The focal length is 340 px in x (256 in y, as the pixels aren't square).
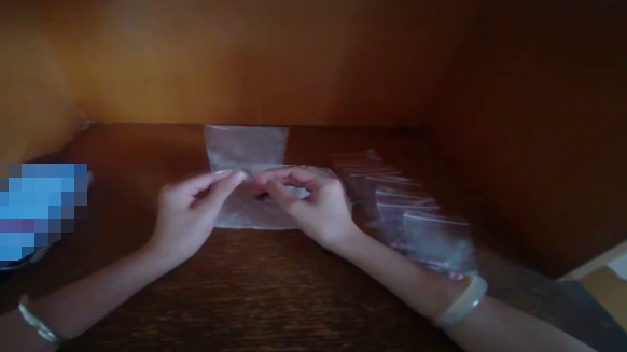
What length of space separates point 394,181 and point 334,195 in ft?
0.474

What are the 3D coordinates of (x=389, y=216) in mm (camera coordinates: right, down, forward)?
(83, 60, 404)

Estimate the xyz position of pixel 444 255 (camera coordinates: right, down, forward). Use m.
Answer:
(0.130, 0.106, 0.376)

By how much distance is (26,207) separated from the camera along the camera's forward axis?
313mm

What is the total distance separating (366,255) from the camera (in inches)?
12.60

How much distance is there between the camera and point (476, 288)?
0.962 ft

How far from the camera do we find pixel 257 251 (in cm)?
35.4

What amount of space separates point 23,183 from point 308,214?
28.7cm

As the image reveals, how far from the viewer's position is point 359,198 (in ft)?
1.428

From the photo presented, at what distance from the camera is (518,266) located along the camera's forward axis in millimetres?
391

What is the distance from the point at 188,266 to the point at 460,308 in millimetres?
235

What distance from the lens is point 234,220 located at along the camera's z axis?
0.385 metres

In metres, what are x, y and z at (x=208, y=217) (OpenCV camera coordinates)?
(-0.096, 0.050, 0.311)

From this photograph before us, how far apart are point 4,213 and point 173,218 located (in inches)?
6.52

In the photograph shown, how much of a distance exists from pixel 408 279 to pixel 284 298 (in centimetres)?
10.9

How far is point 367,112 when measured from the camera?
22.26 inches

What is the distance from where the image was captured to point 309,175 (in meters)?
0.341

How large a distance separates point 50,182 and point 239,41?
0.330 meters
